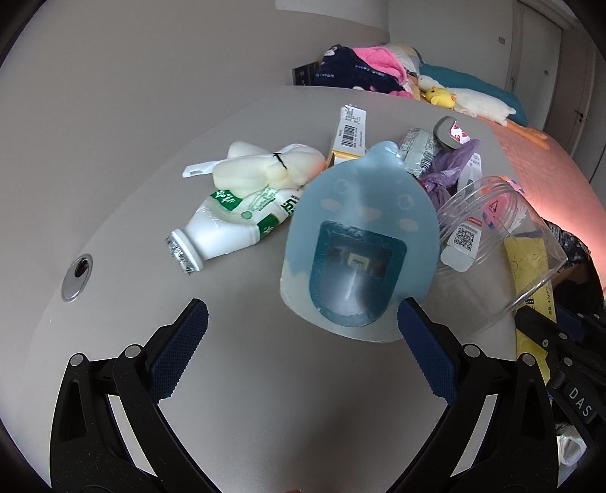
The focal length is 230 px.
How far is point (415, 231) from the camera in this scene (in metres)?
0.10

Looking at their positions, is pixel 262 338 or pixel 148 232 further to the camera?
pixel 148 232

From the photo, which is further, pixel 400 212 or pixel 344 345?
pixel 344 345

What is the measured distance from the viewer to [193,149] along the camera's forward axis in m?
0.30

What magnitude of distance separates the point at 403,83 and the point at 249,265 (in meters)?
0.69

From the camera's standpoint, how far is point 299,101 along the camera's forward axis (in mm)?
393

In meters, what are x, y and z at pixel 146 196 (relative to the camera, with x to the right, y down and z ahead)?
(-0.196, -0.055, 0.237)

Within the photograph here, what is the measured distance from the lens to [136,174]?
0.814ft

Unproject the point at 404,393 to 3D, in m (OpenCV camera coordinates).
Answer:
(0.056, 0.085, 0.101)

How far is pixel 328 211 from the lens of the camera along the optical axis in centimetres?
11.5

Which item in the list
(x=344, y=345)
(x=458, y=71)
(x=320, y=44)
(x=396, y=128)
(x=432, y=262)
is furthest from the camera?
(x=458, y=71)

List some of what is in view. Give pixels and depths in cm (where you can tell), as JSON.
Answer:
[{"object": "cream plush", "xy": [265, 167], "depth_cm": 14.8}, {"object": "jar", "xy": [492, 243], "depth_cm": 15.9}, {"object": "blue penguin-shaped pouch", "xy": [360, 243], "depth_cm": 11.2}, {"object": "metal grommet", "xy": [78, 273]}, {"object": "purple bag", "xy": [447, 167], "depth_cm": 18.7}, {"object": "white milk bottle", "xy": [231, 228], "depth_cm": 14.7}]

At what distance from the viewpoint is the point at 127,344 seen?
12.5cm

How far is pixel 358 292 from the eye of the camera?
0.384ft

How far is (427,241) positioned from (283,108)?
0.37 meters

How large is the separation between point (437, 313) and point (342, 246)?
0.08 metres

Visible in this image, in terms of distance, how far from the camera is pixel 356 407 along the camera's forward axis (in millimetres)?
100

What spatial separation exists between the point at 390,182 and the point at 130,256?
0.22 m
